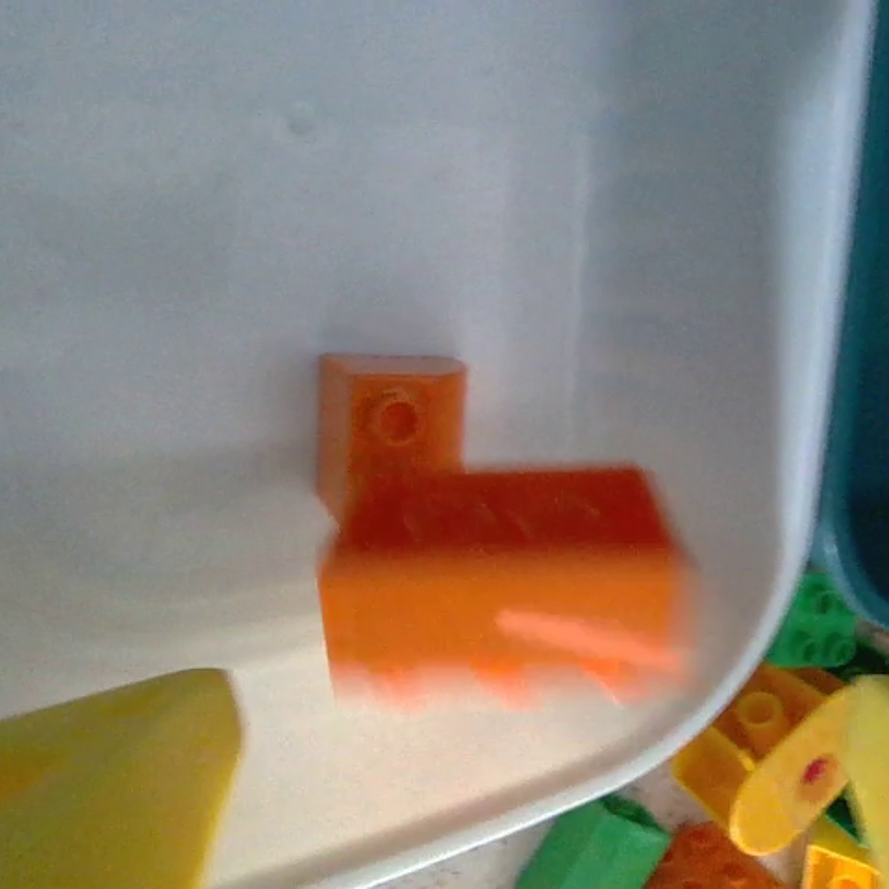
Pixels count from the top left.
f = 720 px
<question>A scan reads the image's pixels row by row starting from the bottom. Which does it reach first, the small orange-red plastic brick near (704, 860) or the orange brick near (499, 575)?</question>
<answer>the small orange-red plastic brick</answer>
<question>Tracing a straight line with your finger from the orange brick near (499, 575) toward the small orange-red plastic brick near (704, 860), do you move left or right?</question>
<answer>right</answer>
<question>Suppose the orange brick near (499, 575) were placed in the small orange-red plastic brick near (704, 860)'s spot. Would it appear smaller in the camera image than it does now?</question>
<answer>yes</answer>
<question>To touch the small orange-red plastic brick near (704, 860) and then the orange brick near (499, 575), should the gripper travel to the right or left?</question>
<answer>left</answer>
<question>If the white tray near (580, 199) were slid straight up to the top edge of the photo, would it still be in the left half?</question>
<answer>no</answer>
